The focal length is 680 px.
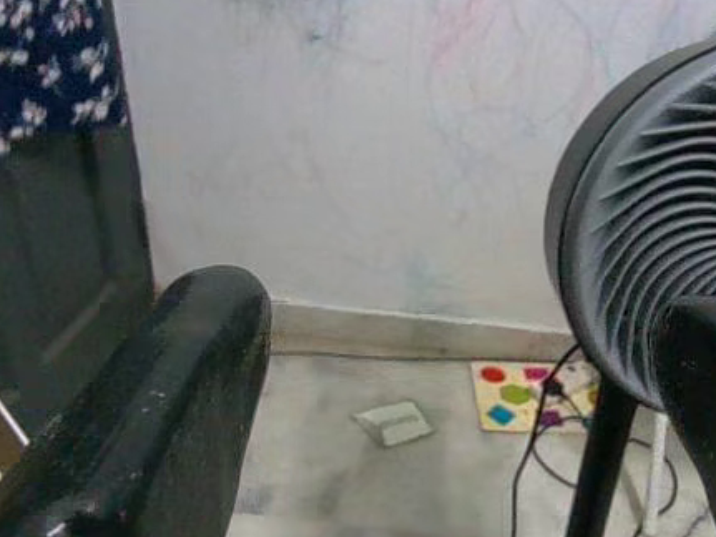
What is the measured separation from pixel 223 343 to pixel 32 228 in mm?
1048

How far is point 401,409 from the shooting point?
3.969 ft

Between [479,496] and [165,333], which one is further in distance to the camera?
[479,496]

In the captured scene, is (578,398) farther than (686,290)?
Yes

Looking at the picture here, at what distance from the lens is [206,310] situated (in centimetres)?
8.4

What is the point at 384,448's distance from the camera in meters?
1.14

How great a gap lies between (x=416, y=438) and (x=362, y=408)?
4.55 inches

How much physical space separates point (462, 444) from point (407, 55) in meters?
0.66

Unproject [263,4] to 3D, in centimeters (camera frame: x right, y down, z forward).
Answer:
(-15.4, -43.2, 112.9)

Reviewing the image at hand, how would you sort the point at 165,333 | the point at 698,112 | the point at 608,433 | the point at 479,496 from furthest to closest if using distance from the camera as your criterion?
the point at 479,496, the point at 608,433, the point at 698,112, the point at 165,333

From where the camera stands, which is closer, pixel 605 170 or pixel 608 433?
pixel 605 170

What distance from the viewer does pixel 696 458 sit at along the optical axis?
88 mm

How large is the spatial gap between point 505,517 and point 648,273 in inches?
28.12

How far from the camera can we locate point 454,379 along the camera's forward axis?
128.7cm

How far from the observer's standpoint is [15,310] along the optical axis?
1.00 meters

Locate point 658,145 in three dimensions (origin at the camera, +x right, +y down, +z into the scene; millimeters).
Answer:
(177, -73, 384)

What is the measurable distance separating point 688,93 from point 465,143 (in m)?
0.82

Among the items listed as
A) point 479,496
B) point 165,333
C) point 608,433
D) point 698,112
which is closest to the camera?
point 165,333

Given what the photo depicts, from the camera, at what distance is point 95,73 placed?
971 millimetres

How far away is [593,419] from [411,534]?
0.48 metres

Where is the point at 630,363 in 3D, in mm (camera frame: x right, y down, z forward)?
(180, 63, 431)

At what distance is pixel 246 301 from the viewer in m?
0.09

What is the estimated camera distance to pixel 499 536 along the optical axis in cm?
99.0
